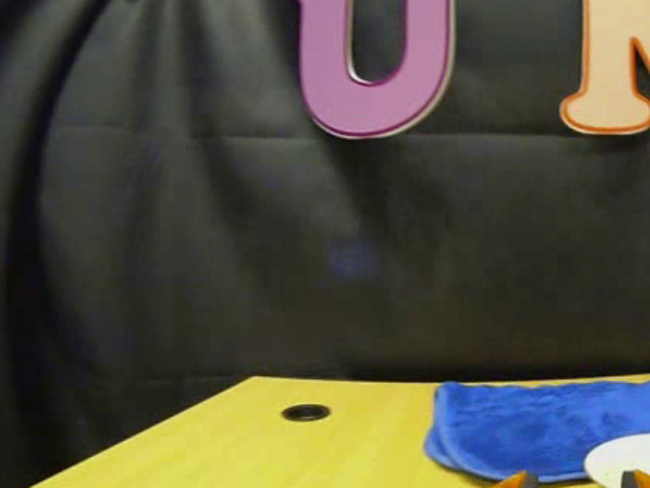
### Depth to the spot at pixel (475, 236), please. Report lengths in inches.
21.5 inches.

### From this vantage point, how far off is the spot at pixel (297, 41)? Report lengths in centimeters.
62.0 centimeters.

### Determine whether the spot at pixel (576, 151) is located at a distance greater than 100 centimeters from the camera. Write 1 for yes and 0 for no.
0

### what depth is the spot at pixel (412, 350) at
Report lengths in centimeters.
59.3 centimeters.

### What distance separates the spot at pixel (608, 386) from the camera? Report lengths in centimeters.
38.2 centimeters.

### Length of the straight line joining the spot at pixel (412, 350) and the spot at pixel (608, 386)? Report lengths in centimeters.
25.5 centimeters.

